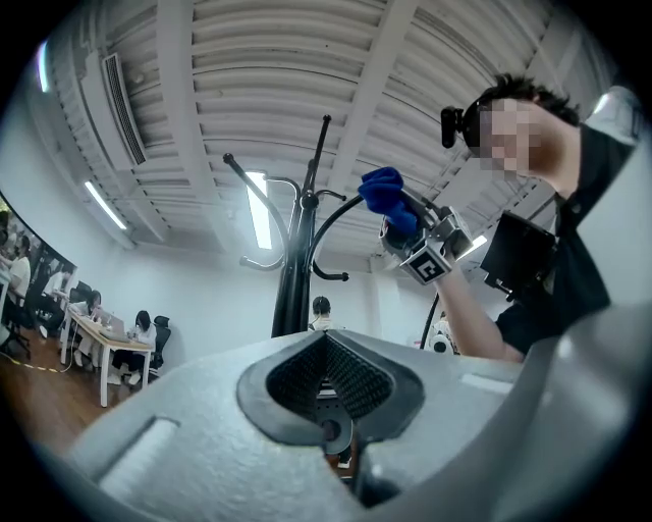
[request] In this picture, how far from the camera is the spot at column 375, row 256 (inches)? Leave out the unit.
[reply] 132.3
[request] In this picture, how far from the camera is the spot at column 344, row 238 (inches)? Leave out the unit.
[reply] 112.5
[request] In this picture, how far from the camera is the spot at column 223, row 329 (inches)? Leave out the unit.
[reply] 86.5
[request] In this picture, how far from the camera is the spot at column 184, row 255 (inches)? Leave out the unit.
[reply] 99.1
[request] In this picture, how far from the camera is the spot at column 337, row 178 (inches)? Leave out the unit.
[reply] 60.1
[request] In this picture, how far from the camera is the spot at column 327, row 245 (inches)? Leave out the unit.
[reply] 120.9
